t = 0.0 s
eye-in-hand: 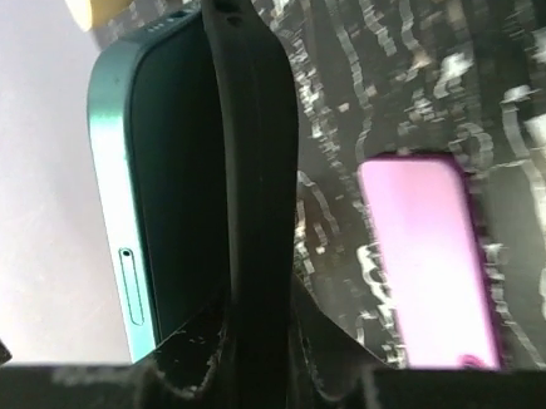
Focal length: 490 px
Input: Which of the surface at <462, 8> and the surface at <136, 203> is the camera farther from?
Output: surface at <462, 8>
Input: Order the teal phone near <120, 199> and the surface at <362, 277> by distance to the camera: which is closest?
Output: teal phone near <120, 199>
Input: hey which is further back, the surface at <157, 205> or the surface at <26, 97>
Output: surface at <26, 97>
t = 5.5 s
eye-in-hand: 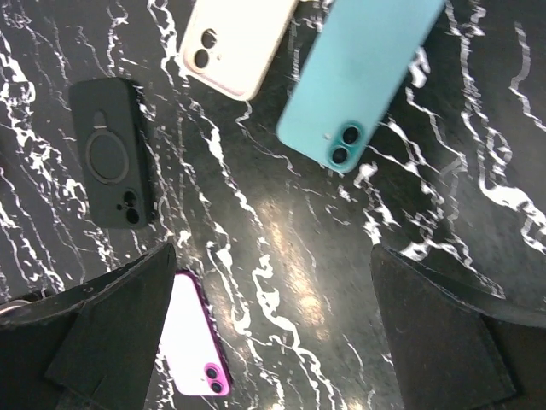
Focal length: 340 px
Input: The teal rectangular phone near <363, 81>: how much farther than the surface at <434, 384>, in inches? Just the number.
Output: 6.4
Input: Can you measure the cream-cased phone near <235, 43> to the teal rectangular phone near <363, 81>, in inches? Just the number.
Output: 4.3
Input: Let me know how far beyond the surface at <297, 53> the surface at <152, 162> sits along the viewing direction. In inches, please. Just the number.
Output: 2.6
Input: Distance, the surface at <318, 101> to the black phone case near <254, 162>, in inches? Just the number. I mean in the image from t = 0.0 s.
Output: 8.4
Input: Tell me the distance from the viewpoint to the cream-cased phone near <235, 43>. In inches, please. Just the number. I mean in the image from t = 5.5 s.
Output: 10.9
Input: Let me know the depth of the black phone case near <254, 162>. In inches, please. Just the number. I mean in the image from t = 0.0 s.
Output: 3.7
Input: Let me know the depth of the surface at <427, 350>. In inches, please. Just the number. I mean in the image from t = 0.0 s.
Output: 11.1
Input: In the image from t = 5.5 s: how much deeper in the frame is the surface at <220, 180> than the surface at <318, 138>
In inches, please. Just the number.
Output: 1.7
